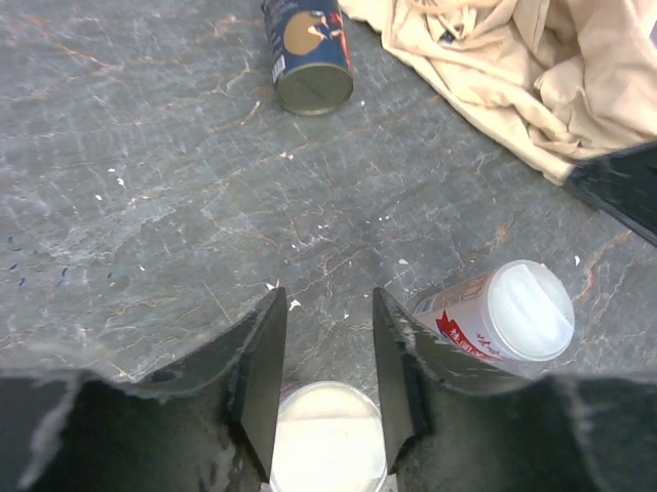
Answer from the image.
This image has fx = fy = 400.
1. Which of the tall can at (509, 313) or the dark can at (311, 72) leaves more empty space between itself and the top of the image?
the tall can
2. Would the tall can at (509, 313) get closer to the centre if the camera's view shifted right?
yes
